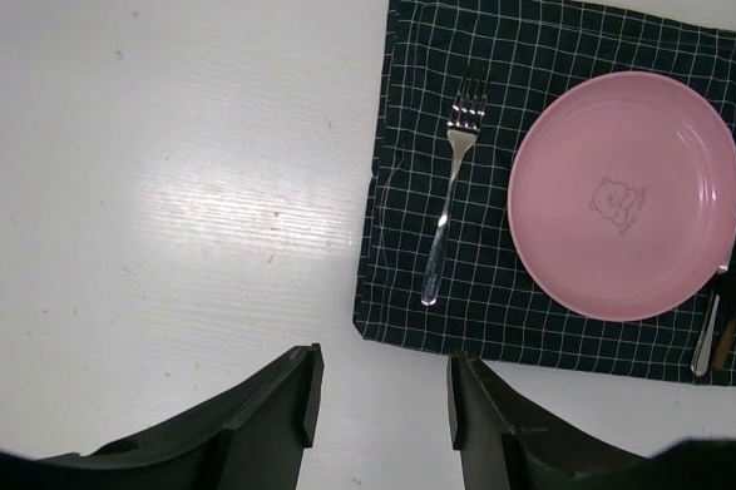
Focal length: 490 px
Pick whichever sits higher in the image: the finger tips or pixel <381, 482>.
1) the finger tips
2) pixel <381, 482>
1) the finger tips
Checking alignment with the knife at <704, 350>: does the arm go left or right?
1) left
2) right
2) right
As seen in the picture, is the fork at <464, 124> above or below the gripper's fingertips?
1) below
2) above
2) above
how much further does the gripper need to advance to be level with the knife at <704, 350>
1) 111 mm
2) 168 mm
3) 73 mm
2) 168 mm
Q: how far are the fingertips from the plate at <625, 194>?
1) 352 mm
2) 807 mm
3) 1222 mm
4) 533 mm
1) 352 mm
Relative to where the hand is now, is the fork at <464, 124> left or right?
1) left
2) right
2) right
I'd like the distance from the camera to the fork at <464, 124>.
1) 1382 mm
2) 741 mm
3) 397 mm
3) 397 mm
